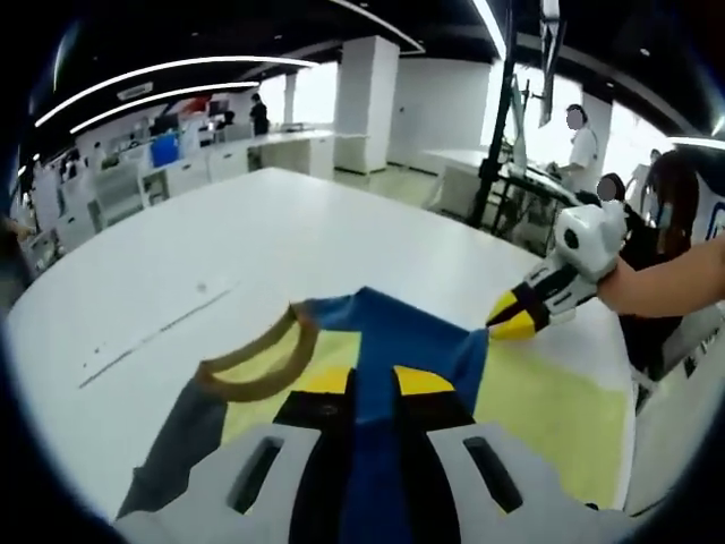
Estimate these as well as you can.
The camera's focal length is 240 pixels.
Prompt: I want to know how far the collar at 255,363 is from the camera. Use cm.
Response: 19.3 cm.

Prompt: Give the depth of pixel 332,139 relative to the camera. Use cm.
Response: 270.1 cm.

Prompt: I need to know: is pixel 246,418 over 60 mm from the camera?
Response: Yes.

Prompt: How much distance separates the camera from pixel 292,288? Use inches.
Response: 11.4 in.

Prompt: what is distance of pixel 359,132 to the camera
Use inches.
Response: 141.3 in.

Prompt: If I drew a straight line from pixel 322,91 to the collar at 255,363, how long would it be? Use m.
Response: 5.481 m.

